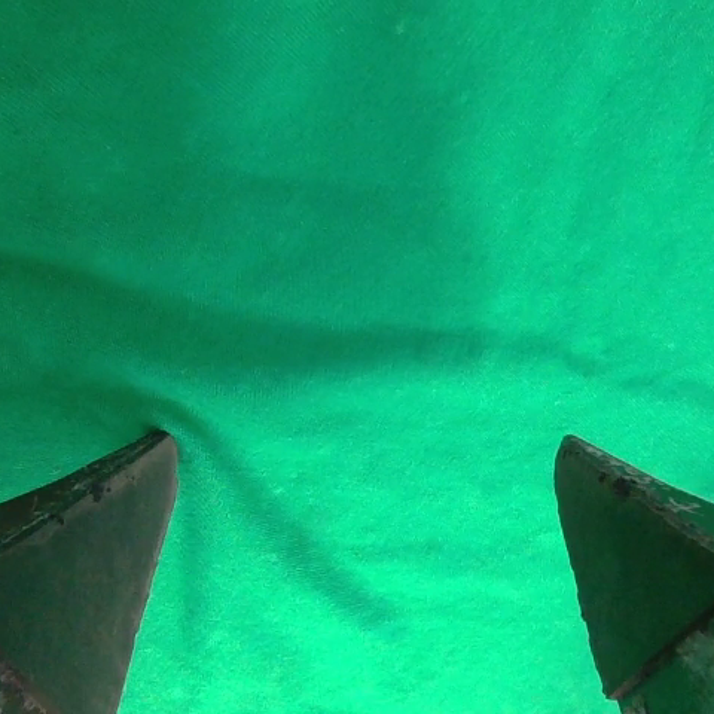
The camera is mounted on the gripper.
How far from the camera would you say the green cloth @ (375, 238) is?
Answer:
14.9 cm
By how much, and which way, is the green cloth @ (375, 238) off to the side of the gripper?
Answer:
Right: 0.4 cm
